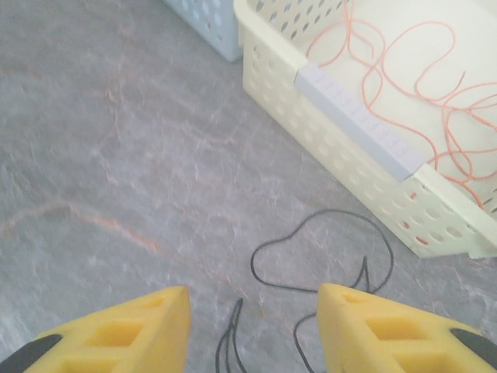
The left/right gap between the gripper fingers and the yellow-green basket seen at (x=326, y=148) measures 5.2 cm to the right.
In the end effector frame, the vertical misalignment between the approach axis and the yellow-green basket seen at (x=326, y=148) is 0.3 cm up.
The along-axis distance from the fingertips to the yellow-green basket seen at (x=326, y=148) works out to 13.2 cm.
